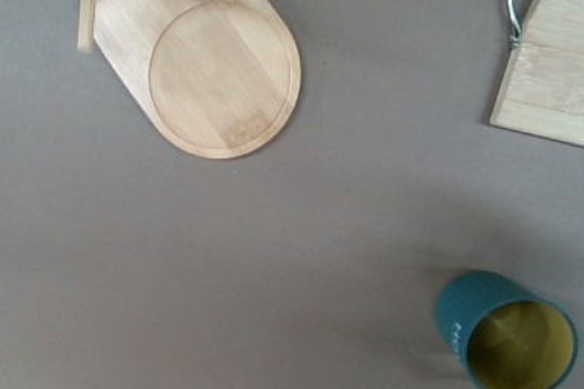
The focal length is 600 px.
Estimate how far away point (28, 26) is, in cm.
52.2
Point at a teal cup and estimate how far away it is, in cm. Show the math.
Location: (514, 342)
Edge pixels: (442, 294), (564, 379)
Span in the image = √((564 − 442)² + (379 − 294)²) = 149 px
True span ≈ 11.5 cm
Distance from the camera = focal length × true span / span in the image = 600 × 11.5 / 149 = 46.3 cm
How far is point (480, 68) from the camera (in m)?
0.489
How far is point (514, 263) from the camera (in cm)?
51.9
